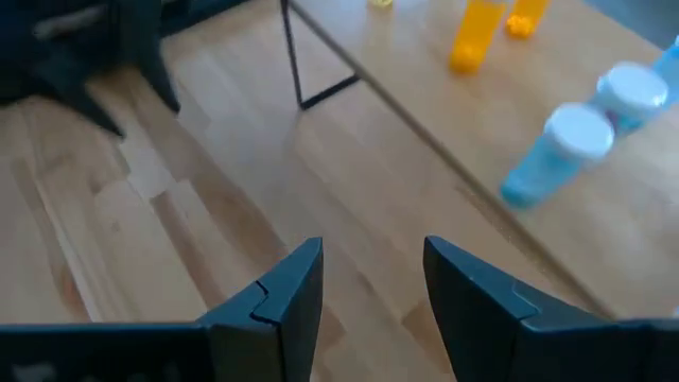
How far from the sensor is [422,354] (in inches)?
11.55

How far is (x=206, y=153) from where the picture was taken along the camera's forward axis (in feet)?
1.252

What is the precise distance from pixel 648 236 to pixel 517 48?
0.152m

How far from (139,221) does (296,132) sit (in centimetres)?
18.8

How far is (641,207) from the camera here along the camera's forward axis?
19.7 centimetres

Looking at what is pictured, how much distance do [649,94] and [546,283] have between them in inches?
8.64

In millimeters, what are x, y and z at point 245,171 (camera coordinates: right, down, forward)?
(-109, -21, 373)

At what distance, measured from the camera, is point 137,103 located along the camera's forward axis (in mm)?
413

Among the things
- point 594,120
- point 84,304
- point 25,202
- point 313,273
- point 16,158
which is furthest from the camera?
point 16,158

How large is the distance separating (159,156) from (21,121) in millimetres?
179

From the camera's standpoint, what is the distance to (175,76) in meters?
0.432

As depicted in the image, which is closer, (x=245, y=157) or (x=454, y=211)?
(x=454, y=211)

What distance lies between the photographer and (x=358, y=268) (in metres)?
0.326

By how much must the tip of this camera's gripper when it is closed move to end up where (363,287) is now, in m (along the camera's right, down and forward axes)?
(0.006, 0.071, 0.209)

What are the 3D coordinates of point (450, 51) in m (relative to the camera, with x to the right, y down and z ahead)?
(0.077, -0.103, 0.252)

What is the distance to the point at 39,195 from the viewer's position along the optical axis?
0.355m

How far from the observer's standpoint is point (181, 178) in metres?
0.367

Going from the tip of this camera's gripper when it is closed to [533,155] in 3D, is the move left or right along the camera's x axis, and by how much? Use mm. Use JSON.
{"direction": "right", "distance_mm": 84}

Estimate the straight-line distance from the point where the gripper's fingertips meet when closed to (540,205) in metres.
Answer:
0.135

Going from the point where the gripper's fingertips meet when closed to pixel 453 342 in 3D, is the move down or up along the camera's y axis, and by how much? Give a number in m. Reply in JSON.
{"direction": "down", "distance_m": 0.019}

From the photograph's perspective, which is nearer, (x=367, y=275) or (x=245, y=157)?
(x=367, y=275)

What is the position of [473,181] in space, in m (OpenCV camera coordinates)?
(0.077, -0.005, 0.207)

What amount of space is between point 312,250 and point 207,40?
0.466 m

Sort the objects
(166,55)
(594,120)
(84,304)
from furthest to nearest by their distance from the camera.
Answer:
(166,55) > (84,304) > (594,120)

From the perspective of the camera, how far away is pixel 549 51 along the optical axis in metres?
0.253

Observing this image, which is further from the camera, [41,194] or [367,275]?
[41,194]

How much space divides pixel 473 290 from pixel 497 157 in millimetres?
158
